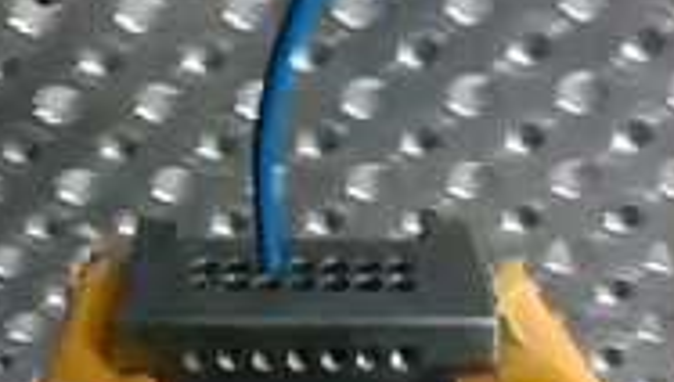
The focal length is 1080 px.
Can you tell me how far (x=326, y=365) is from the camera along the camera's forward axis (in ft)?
0.387

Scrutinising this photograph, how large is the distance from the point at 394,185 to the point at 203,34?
1.97 inches

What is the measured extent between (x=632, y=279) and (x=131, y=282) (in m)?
0.140

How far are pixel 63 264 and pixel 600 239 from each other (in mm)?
114

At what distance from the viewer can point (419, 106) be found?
0.207 m

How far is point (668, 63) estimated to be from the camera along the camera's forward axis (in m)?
0.200

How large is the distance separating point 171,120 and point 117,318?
98 mm

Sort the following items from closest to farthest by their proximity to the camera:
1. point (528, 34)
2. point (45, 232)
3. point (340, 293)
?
point (340, 293) < point (528, 34) < point (45, 232)

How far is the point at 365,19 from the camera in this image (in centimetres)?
19.6

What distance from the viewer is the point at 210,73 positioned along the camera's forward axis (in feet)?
0.668

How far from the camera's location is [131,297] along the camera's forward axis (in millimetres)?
119

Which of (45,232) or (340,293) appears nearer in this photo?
(340,293)

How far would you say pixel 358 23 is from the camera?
19.6 centimetres

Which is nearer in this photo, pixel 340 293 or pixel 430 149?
pixel 340 293

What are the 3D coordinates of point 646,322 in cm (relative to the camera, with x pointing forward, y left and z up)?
(24.0, -6.7, -2.8)

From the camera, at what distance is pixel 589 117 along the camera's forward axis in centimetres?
20.8

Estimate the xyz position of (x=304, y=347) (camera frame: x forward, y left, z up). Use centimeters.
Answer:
(11.7, 0.4, -1.7)

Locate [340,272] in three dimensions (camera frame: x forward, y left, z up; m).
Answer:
(0.125, 0.000, -0.009)

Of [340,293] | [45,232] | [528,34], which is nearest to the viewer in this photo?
[340,293]

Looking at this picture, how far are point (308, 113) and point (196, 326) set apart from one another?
9.8cm

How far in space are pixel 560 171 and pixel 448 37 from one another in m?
0.038

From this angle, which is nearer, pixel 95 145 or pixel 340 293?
pixel 340 293

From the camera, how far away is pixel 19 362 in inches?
9.99
